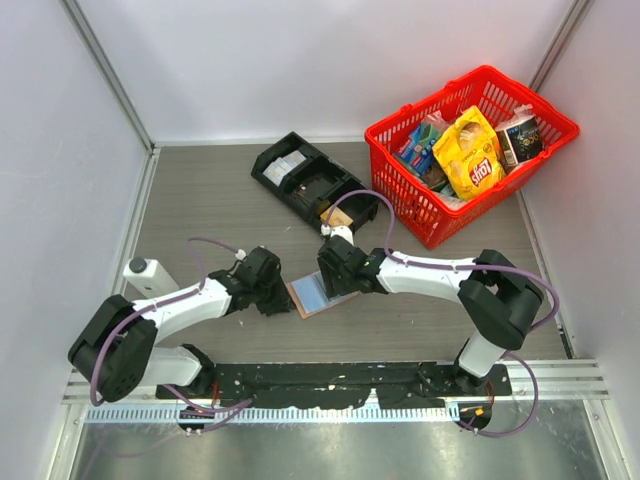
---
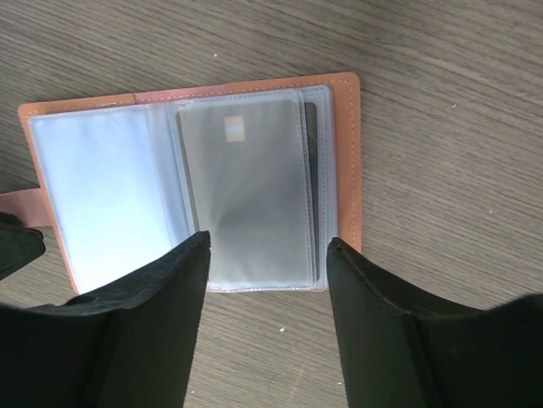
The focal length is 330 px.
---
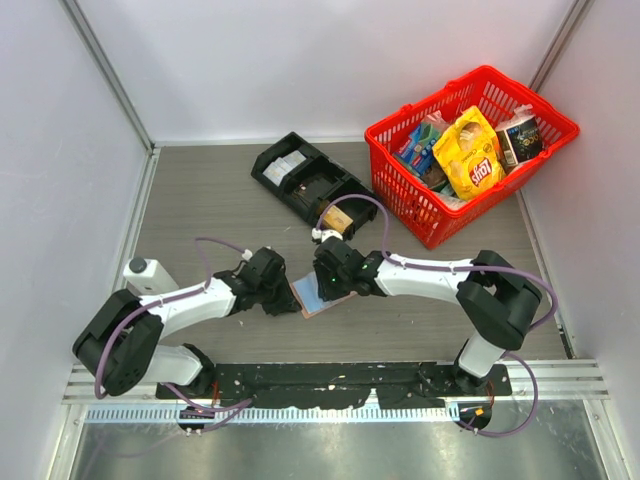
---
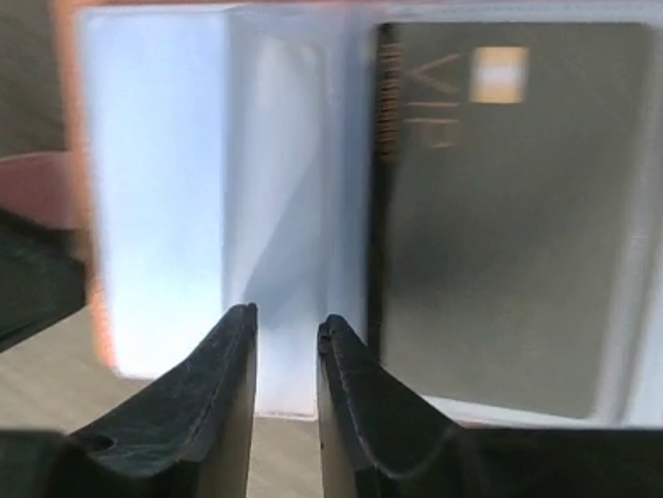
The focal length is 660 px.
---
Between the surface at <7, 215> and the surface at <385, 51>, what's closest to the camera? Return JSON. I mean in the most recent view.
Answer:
{"value": "surface at <385, 51>"}
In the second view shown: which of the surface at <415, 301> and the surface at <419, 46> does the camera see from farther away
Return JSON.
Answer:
{"value": "surface at <419, 46>"}
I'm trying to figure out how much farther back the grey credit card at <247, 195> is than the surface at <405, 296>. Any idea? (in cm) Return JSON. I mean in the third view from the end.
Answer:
{"value_cm": 7.3}
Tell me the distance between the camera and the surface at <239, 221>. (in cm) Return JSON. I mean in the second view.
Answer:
{"value_cm": 15.8}
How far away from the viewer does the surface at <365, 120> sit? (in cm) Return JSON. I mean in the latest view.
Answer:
{"value_cm": 14.2}
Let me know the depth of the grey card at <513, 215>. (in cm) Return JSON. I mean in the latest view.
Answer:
{"value_cm": 14.0}
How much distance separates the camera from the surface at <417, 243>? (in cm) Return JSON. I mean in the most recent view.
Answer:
{"value_cm": 14.6}
